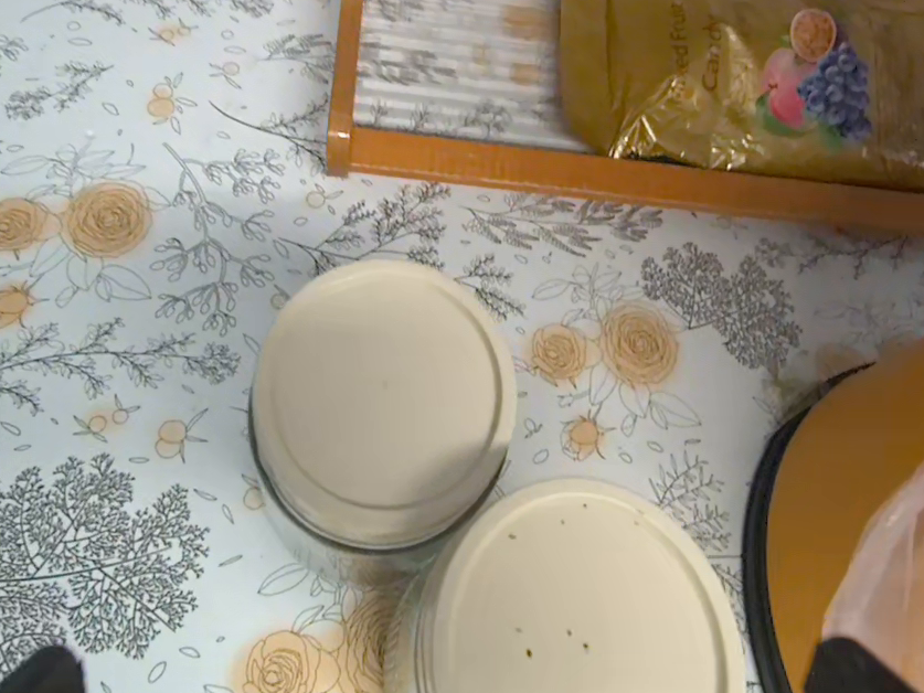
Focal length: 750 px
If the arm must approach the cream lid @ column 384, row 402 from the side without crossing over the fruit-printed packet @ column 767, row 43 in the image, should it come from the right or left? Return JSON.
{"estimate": "left"}
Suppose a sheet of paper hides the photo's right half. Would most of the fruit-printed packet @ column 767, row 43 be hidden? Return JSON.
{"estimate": "yes"}
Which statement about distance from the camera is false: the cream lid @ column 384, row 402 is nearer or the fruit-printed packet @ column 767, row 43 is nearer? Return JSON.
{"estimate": "the fruit-printed packet is nearer"}
